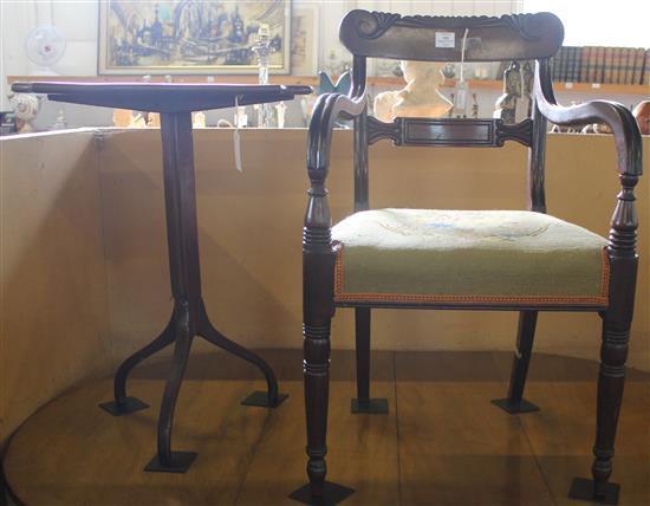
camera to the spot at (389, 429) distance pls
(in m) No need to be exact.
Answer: Maybe 2.3 m.
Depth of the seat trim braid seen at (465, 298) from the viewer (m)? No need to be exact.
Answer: It's about 1.9 m away.
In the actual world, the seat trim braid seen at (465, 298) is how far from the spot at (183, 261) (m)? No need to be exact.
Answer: roughly 0.6 m
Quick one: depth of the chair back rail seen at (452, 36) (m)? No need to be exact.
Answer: The camera is 2.3 m from the chair back rail seen at (452, 36).
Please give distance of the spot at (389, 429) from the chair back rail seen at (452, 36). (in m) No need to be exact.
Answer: Straight line: 0.8 m.
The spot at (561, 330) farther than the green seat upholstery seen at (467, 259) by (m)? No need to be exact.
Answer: Roughly 0.9 m farther from the camera.
